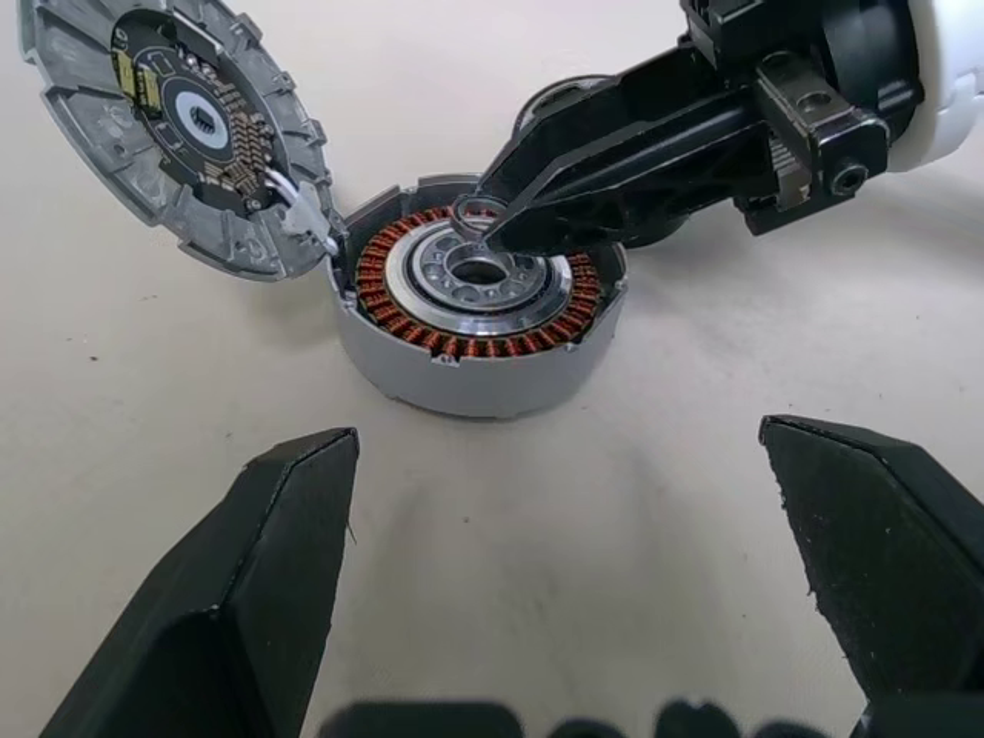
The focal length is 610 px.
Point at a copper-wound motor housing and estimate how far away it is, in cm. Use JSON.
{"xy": [469, 331], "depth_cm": 16.2}
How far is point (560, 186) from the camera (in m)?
0.146
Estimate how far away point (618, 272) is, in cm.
17.9
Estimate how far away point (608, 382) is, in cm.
18.4
